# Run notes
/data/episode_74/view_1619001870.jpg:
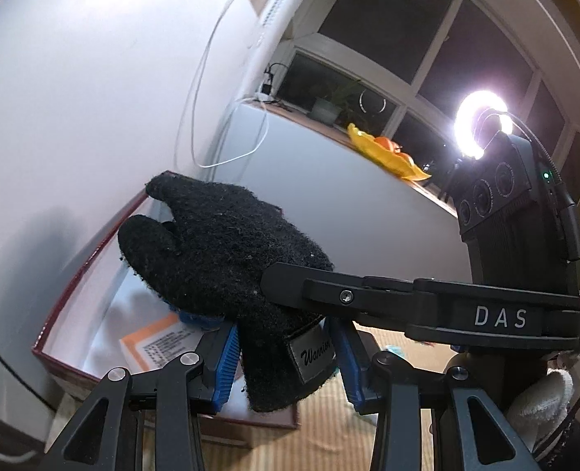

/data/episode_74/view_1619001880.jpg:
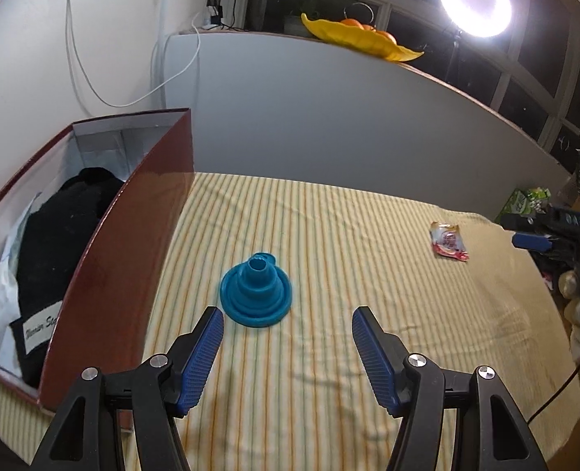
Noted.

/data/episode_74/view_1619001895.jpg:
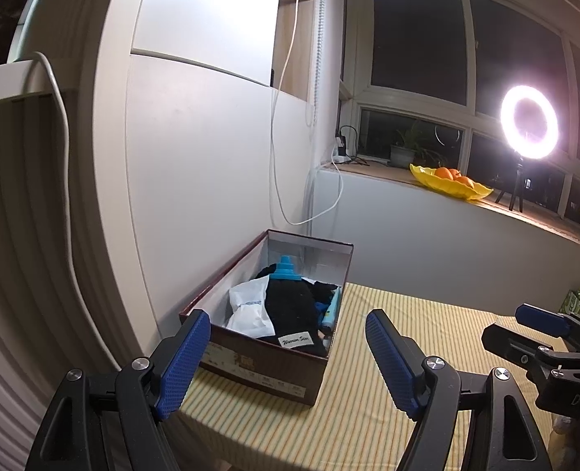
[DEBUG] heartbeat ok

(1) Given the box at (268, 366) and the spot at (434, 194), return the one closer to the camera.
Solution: the box at (268, 366)
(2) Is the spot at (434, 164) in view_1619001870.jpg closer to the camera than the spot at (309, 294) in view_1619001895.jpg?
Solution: no
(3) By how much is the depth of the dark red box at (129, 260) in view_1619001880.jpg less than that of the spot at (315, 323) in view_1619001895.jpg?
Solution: 7.1 inches
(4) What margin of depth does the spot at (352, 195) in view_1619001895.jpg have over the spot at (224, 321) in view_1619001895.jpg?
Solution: 13.8 inches
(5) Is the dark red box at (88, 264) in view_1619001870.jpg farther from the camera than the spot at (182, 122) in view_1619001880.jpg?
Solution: no
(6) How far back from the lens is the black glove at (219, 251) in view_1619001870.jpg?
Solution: 5.1 inches
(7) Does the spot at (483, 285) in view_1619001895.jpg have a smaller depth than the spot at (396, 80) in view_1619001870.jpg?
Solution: yes
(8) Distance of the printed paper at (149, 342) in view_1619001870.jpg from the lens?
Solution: 7.2 inches
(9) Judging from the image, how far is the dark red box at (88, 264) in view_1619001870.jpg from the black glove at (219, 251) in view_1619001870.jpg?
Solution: 5.2 inches
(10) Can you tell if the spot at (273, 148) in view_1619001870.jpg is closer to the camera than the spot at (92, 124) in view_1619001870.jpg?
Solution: no
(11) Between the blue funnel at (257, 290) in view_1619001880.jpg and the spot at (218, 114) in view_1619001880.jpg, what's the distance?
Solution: 19.0 inches
